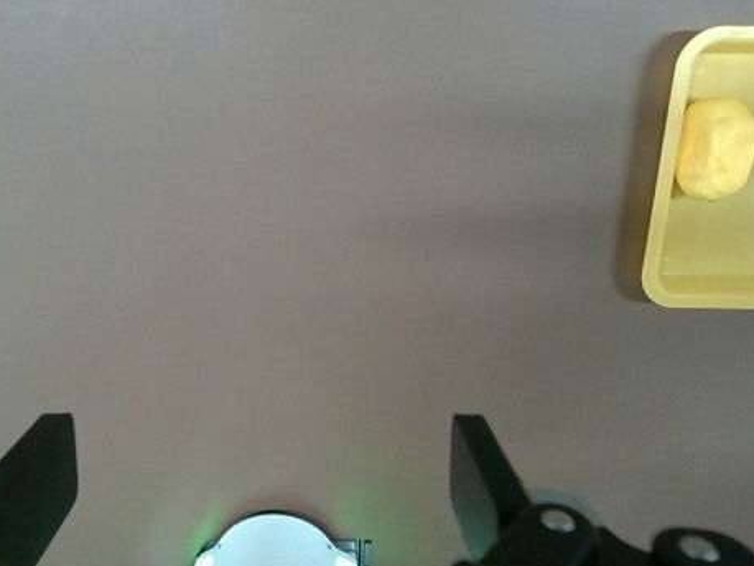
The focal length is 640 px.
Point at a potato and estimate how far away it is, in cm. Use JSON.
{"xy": [716, 148], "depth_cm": 53.7}
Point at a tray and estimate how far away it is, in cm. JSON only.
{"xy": [744, 259], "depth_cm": 60.8}
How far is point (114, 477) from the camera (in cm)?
70.6
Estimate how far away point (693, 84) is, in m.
0.562
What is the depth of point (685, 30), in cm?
55.5
